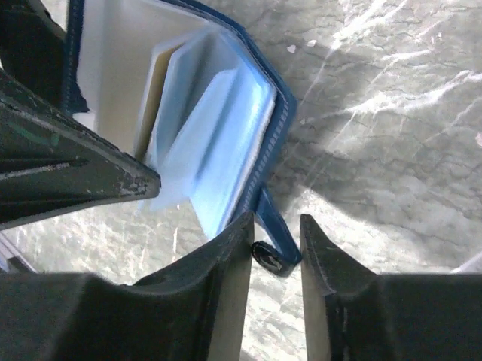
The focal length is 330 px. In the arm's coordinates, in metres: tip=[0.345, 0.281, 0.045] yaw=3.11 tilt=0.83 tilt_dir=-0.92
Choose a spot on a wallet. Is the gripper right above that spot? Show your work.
Wallet: pixel (175, 88)
Going straight down, the gripper lands at: (275, 220)
Offset right in the image ~ -0.048 m
Offset up in the image ~ 0.059 m
Image right, in the arm's axes = (cos(yaw), sin(yaw)) = (cos(3.11), sin(3.11)) = (-1.000, 0.032)
Image up, in the arm's axes = (-sin(yaw), cos(yaw)) = (-0.032, -1.000)
Move = offset right * image right + offset up * image up = -0.048 * (-1.000, 0.032) + 0.059 * (-0.032, -1.000) = (0.046, -0.061) m
Target = tip + move = (0.345, 0.281) + (0.046, -0.061) = (0.391, 0.220) m
Distance to move = sqrt(0.046**2 + (-0.061)**2) = 0.076 m
Lined up (within 0.02 m)? 0.076 >= 0.02, so no
